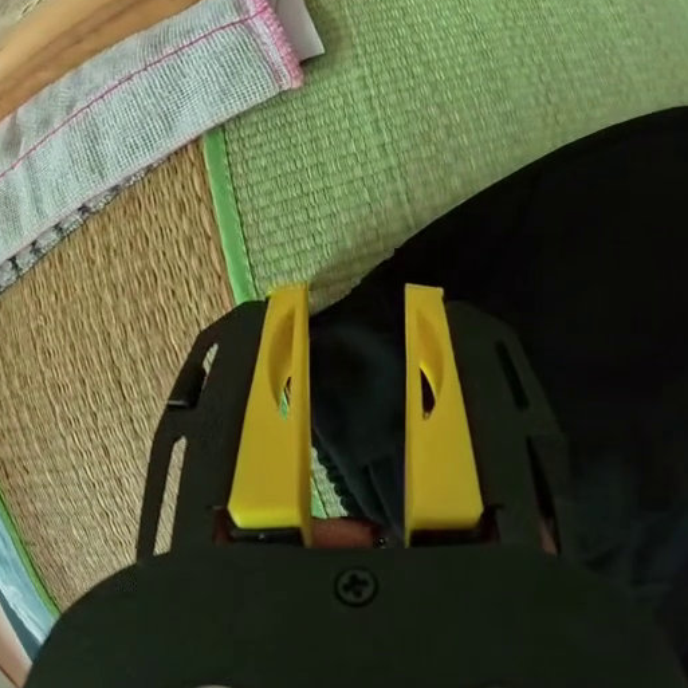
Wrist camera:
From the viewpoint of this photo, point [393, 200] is 26 cm away.
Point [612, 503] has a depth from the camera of 26 cm.
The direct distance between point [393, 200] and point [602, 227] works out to 16 cm.
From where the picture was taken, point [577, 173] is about 23 cm away.
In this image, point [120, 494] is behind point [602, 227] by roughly 6 cm.
